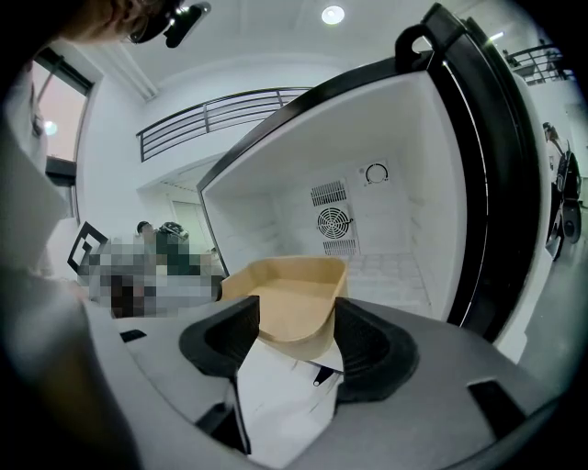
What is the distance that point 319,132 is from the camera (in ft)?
0.462

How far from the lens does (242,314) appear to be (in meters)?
0.071

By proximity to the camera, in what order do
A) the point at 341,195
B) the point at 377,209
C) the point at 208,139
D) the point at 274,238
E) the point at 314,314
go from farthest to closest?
the point at 208,139 → the point at 274,238 → the point at 341,195 → the point at 377,209 → the point at 314,314

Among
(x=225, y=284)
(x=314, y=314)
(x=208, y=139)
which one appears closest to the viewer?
(x=314, y=314)

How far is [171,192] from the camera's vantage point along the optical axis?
9.732 feet

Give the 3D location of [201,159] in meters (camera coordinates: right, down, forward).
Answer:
(-1.662, -1.304, 2.048)

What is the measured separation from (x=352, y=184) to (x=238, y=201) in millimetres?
274

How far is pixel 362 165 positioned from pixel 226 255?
36.1 centimetres

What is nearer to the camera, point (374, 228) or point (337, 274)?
point (337, 274)

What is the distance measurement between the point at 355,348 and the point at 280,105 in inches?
135.47

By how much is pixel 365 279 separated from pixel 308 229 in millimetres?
211

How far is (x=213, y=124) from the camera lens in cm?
205.1

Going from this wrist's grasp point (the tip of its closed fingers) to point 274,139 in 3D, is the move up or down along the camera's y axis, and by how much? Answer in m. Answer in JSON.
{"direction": "up", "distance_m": 0.156}

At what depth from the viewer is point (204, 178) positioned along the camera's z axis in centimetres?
24.1

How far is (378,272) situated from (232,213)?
337mm

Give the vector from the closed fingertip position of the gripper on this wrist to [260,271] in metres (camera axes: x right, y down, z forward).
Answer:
(-0.041, 0.002, 0.081)

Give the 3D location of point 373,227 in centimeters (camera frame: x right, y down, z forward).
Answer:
(18.1, -1.1, 29.5)

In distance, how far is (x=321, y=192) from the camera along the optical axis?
34.0cm

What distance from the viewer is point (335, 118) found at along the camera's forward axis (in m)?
0.115

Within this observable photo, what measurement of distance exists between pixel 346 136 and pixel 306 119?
0.259 feet

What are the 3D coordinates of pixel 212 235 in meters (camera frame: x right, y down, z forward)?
(-0.183, 0.007, 0.285)

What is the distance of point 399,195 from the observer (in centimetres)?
24.2

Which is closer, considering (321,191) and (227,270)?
(227,270)

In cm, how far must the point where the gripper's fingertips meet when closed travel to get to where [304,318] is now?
3.8

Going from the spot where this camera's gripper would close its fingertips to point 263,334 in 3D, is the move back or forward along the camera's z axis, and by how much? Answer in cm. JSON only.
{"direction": "back", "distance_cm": 1.8}

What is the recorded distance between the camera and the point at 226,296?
154mm

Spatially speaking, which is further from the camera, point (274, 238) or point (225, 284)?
point (274, 238)
